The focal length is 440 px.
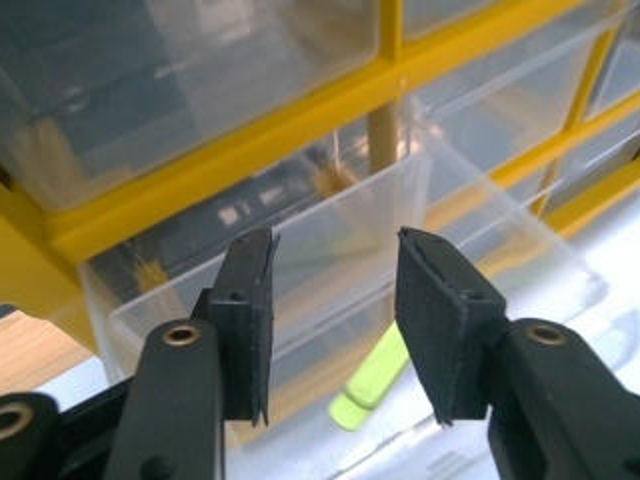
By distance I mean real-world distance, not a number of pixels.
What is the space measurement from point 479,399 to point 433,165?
90 millimetres

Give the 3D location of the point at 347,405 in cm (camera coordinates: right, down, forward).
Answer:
(1.0, 6.2, 16.4)

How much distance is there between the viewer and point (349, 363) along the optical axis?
284 mm

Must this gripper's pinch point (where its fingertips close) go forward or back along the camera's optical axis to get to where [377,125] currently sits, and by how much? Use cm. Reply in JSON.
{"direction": "forward", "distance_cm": 5.0}

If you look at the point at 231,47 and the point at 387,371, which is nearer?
the point at 231,47

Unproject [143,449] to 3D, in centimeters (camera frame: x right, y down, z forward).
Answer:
(-2.1, 2.4, 4.9)

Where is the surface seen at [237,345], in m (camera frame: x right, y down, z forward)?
(-0.015, 0.019, 0.076)

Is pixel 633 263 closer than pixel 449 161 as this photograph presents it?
No

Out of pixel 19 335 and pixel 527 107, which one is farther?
pixel 19 335

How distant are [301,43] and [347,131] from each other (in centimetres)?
4.7

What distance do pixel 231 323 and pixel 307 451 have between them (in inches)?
9.34

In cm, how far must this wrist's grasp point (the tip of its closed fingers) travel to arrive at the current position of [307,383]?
18.4

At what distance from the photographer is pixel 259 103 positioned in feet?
0.426

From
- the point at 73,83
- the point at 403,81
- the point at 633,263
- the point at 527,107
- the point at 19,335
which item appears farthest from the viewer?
the point at 19,335

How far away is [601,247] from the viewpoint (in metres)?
0.344

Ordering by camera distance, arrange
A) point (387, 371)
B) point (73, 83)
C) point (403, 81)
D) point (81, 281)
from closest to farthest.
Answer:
point (73, 83) < point (81, 281) < point (403, 81) < point (387, 371)

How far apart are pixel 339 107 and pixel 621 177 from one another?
0.995ft

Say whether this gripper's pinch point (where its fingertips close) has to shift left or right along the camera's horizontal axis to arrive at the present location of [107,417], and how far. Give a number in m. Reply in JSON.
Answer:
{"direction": "left", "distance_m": 0.035}

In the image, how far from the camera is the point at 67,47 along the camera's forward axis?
93 mm

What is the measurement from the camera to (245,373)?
0.078 m

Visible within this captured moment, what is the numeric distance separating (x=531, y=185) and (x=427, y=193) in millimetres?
120

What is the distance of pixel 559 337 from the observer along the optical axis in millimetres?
71

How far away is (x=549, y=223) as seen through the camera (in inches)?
12.91

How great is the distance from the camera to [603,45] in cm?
21.0

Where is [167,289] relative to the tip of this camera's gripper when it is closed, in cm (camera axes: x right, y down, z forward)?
(-4.3, 0.6, 0.1)

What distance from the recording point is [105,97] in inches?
4.12

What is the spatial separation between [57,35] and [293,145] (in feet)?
0.231
